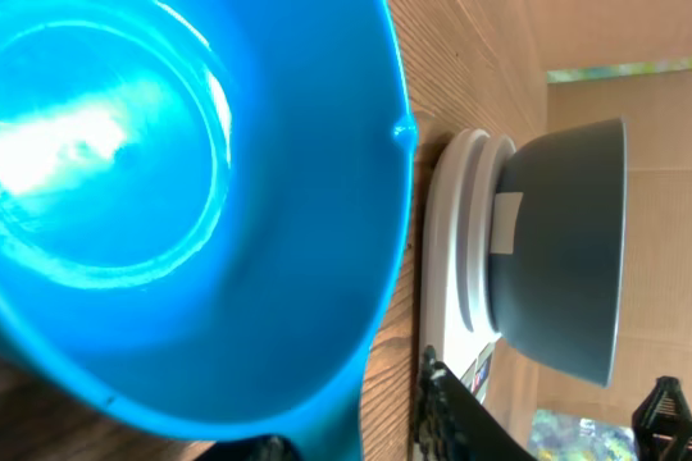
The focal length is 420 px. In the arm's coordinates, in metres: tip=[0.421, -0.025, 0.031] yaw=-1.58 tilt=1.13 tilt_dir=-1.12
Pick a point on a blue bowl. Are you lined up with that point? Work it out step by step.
Blue bowl: at (214, 258)
Spot straight below the gripper: (223, 346)
Offset right in the image ≈ -0.008 m
Offset up in the image ≈ 0.026 m
Image right, in the arm's axes = (cos(yaw), sin(yaw)) = (cos(-1.58), sin(-1.58)) = (-0.009, -1.000)
Image up, in the arm's axes = (-sin(yaw), cos(yaw)) = (1.000, -0.009)
Move = offset right × image right + offset up × image up = -0.008 × (-0.009, -1.000) + 0.026 × (1.000, -0.009) = (0.026, 0.008) m
Goal = tip + move = (0.421, -0.025) + (0.026, 0.008) = (0.447, -0.017) m
Length of the move = √(0.026² + 0.008²) = 0.027 m
Lined up (within 0.02 m)? 0.027 ≥ 0.02, so no
